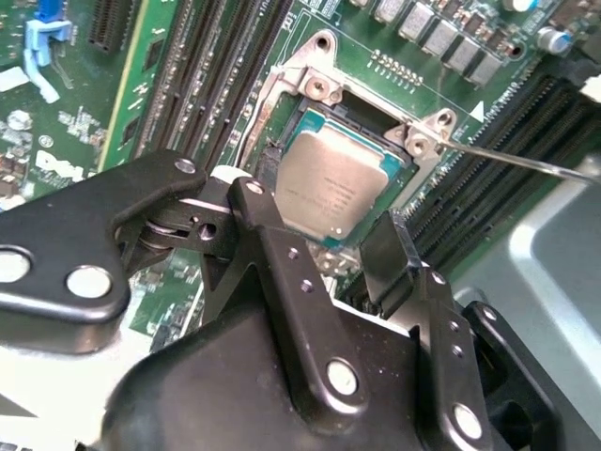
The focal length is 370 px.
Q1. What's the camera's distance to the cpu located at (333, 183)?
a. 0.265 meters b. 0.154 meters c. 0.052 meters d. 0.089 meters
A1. b.

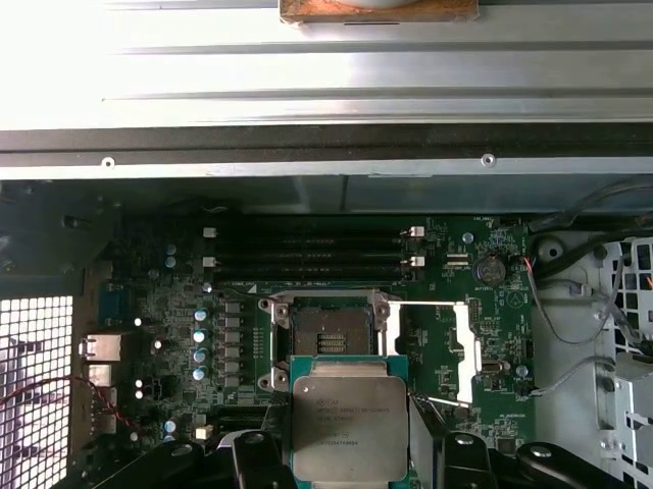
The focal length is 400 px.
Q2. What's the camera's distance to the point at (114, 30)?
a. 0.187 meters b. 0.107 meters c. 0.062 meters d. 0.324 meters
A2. d.

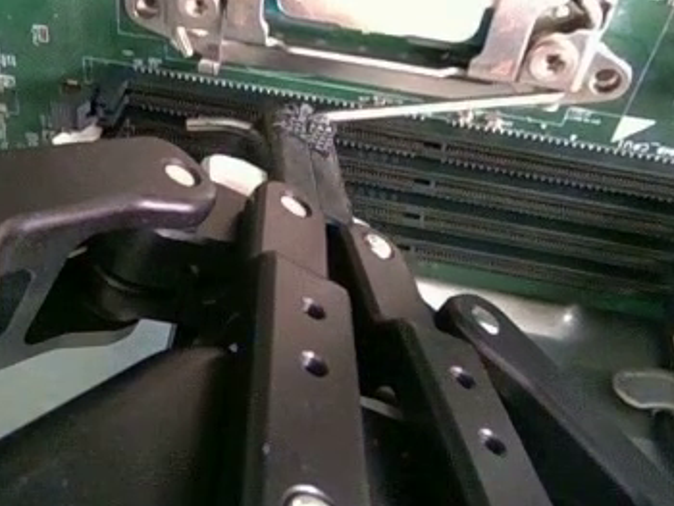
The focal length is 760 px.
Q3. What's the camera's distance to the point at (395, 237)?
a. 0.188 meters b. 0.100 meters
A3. a.

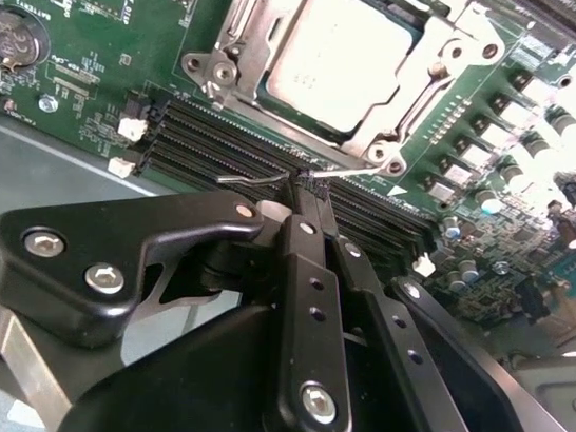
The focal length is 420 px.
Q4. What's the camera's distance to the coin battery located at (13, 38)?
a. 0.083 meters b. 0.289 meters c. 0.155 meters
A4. c.

